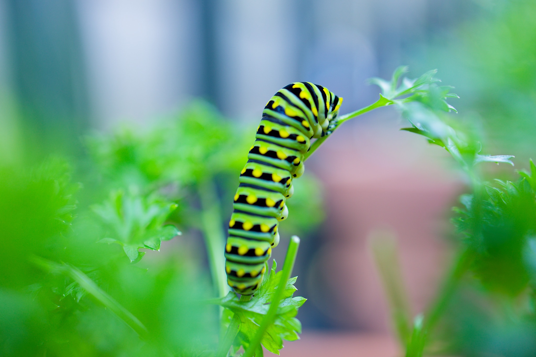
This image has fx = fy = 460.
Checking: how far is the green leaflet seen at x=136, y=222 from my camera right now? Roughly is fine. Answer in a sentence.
It's about 9 centimeters away.
